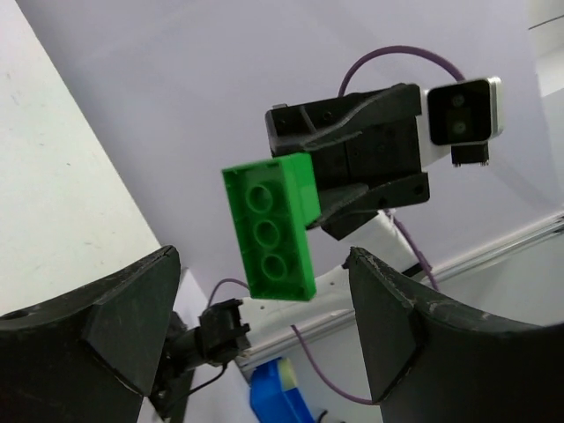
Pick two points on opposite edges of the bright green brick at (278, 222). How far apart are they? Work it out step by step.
Real size ≈ 6.4 cm
Opposite edges: (265, 160), (295, 299)
Size in pixels = √((295 - 265)² + (299 - 160)²) = 142 px
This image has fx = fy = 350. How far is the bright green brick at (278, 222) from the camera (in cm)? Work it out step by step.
Distance = focal length · real size / size in pixels = 350 · 6.4 / 142 = 15.8 cm
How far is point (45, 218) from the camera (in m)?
0.444
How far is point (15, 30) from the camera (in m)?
0.573
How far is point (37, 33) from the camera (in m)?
0.682
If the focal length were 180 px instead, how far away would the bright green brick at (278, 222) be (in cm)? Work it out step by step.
Distance = focal length · real size / size in pixels = 180 · 6.4 / 142 = 8.1 cm
